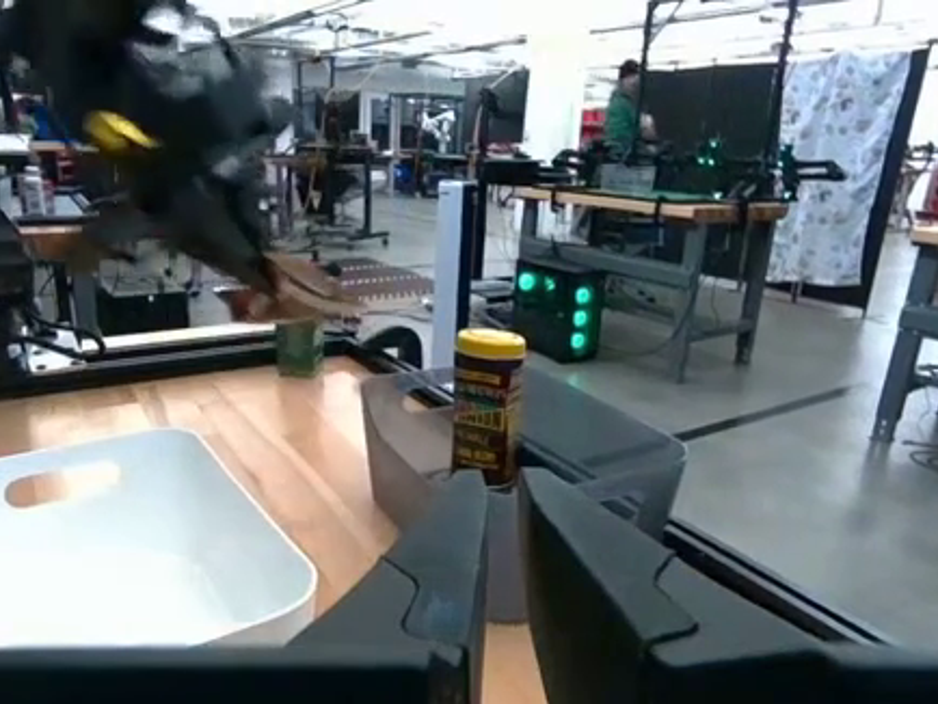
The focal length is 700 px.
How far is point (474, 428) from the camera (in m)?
0.525
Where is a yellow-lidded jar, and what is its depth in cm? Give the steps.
Pixel: (493, 348)
Opposite edges: (455, 404), (517, 409)
Apparent size = sqrt((517 - 455)^2 + (409 - 404)^2) = 62 px
Real size: about 4.6 cm
Depth = focal length * real size / apparent size = 700 * 4.6 / 62 = 51.9 cm
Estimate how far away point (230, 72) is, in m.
0.390
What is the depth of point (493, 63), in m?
4.891
